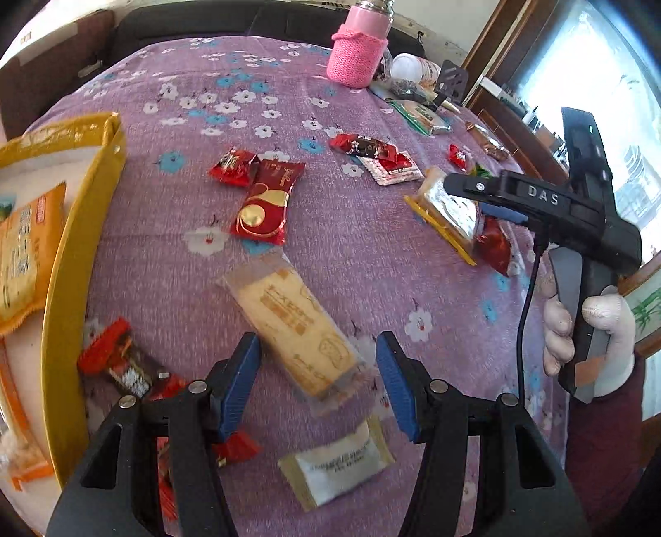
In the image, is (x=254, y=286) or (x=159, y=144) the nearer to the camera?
(x=254, y=286)

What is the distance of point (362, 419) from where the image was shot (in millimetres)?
120

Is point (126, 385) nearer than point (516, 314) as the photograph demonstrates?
Yes

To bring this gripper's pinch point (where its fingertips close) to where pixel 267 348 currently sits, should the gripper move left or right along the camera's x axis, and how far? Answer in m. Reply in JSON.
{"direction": "left", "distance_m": 0.025}

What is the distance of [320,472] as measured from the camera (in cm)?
8.8

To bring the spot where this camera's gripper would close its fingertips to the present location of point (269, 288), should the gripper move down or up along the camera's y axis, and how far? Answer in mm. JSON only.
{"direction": "up", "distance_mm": 26}

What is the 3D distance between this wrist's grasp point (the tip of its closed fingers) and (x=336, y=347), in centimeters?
1.2

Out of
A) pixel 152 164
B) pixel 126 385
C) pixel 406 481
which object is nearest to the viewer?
pixel 126 385

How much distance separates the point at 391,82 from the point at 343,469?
0.51m

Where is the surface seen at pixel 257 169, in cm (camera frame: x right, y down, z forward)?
(-4.5, -7.6, 17.6)

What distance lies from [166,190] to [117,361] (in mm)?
120

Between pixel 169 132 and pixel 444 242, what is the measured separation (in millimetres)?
270

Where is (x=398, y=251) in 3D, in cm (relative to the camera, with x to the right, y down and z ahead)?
(6.0, -1.5, 18.4)

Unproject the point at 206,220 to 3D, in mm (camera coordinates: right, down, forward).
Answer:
(-72, -33, 151)

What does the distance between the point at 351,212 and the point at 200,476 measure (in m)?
0.18

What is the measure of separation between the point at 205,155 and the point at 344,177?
11.8 cm

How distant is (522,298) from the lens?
0.21 m

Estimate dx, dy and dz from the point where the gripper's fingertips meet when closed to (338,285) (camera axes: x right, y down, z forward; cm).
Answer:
(1.3, -2.6, 2.6)

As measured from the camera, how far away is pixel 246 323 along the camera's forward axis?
12.9 cm

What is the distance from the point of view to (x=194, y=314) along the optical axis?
12.3 cm

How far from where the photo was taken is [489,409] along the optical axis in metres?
0.06

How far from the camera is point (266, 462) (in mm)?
97

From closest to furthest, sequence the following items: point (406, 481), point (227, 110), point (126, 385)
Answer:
point (126, 385) → point (406, 481) → point (227, 110)

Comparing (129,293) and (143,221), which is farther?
(143,221)

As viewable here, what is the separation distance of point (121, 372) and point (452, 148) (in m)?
0.42

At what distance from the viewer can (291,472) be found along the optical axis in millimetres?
85

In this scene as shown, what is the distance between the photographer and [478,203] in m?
0.22
